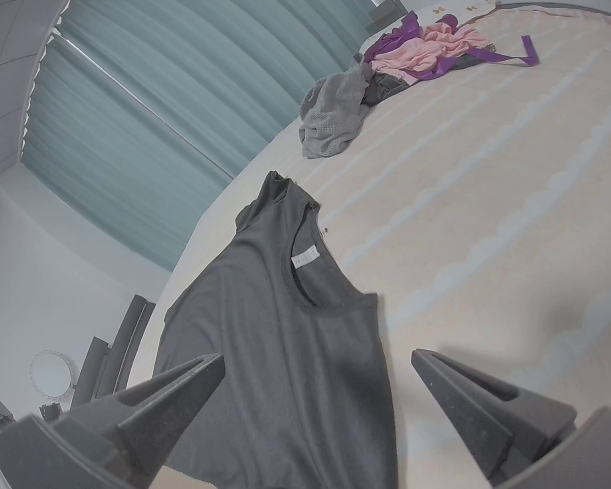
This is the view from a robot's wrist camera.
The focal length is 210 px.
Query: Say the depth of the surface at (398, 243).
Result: approx. 16.3 centimetres
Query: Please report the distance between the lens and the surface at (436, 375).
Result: approx. 6.4 centimetres
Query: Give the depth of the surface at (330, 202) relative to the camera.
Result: approx. 27.4 centimetres
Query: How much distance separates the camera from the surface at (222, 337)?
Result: approx. 26.7 centimetres
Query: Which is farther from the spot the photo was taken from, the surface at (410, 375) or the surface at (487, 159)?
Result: the surface at (487, 159)
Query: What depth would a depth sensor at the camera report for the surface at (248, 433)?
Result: approx. 14.6 centimetres
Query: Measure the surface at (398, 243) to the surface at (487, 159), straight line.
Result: approx. 11.4 centimetres
